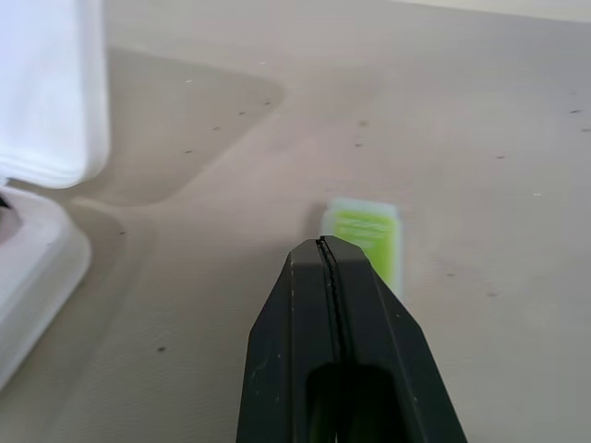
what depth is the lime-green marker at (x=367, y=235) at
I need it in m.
Close to 0.123 meters.
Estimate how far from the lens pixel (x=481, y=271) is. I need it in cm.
Roughly 11.9 centimeters.
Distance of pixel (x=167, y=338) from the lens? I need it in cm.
10.6 centimeters.
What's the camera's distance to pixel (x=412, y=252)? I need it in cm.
12.2 centimeters from the camera.
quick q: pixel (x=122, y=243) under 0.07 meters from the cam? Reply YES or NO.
NO
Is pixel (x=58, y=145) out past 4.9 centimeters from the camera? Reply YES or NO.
YES
